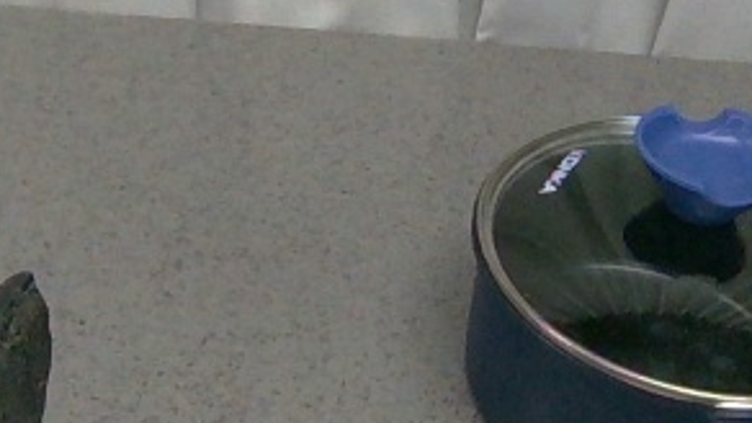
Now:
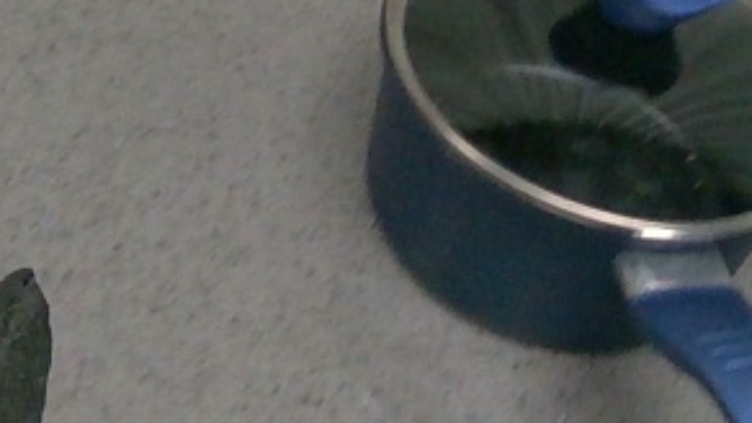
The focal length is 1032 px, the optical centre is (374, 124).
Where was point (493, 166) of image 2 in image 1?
[578, 350]
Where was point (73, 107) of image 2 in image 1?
[200, 316]
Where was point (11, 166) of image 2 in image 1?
[148, 371]
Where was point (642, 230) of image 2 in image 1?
[720, 403]
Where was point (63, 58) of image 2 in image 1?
[189, 273]
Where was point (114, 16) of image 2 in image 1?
[232, 235]
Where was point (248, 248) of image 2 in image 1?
out of view
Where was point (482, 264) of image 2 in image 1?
out of view
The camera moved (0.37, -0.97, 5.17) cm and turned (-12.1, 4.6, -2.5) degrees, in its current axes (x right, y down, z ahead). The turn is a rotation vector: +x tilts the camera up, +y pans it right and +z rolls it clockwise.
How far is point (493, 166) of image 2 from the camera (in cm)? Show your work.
Match in image 1: (578, 350)
Lens distortion: small
Without the rotation = (578, 350) rotated by (12.1, -4.6, 2.5) degrees = (484, 134)
Parallax in y = 134 - 166 = -32 px
Pixels from centre = 134 - 124 = 10 px
Depth = (focal length * move down - pixels from centre * move ahead) / parallax = (1032 * (-0.97) - 10 * 5.17) / (-32) = (-1001.04 - 51.7) / (-32) = -1052.74 / (-32) = 32.9 cm
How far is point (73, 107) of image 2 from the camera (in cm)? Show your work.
Match in image 1: (200, 316)
Lens distortion: small
Without the rotation = (200, 316) rotated by (12.1, -4.6, 2.5) degrees = (113, 88)
Parallax in x = 113 - 73 = 40 px
Pixels from centre = 113 - 374 = -261 px
Depth = (focal length * move right - pixels from centre * move ahead) / parallax = (1032 * 0.37 - (-261) * 5.17) / 40 = (381.84 - (-1349.37)) / 40 = 1731.21 / 40 = 43.3 cm
